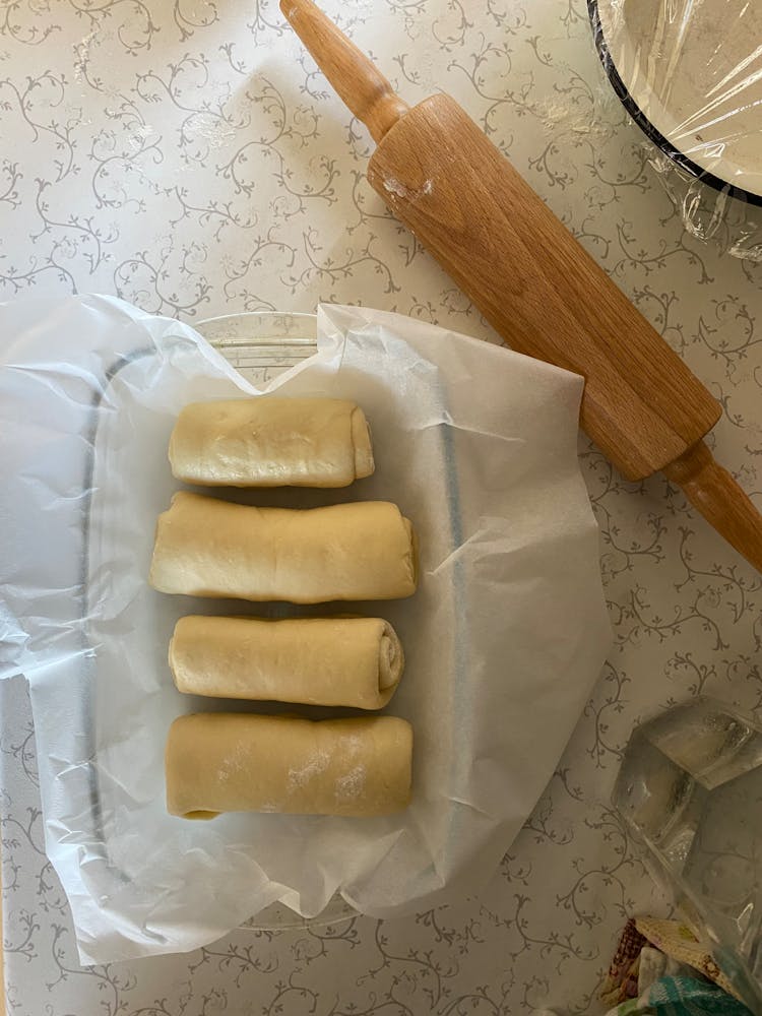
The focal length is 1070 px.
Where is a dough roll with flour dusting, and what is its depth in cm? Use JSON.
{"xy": [283, 552], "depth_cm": 57.9}
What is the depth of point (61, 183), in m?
0.621
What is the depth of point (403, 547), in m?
0.562
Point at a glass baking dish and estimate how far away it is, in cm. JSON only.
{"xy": [265, 362], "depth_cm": 60.2}
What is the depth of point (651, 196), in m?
0.605
